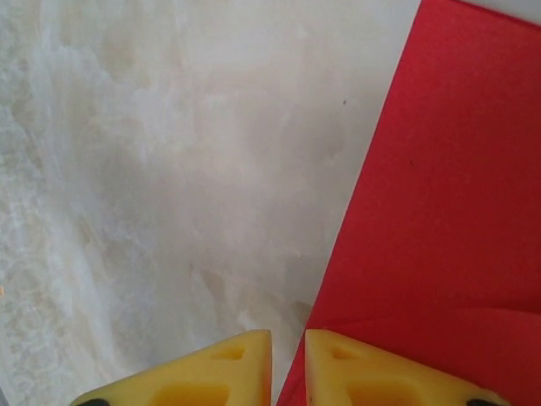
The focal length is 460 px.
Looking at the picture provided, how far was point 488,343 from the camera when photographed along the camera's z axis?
0.214ft

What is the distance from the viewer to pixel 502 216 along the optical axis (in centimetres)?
6.0

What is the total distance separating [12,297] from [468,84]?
0.363 metres

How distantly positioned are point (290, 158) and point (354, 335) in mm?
36

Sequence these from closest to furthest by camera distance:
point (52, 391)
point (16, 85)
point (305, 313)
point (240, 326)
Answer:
point (305, 313) → point (240, 326) → point (16, 85) → point (52, 391)

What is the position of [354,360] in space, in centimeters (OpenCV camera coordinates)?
(1.4, 2.6, 7.7)

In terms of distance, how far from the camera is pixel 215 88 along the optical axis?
0.104m

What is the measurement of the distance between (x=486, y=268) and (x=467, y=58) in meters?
0.029

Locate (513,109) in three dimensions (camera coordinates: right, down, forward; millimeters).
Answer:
(31, -12, 55)

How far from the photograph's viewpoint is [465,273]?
2.57 inches

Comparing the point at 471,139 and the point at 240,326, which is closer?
the point at 471,139

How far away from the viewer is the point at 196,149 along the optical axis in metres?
0.116

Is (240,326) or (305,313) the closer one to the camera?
(305,313)

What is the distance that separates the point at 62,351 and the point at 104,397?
222 millimetres

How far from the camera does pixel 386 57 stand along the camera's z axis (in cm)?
7.0

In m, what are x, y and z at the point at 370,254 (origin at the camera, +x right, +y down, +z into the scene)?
(0.017, 0.009, 0.077)

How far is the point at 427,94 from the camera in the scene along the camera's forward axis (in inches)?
2.50

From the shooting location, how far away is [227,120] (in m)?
0.103

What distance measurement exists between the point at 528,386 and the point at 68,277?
0.208 metres

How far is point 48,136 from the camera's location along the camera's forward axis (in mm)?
203

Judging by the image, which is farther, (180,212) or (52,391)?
(52,391)

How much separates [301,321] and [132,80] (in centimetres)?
8.5

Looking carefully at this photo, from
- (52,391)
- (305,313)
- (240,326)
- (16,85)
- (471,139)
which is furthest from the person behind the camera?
(52,391)
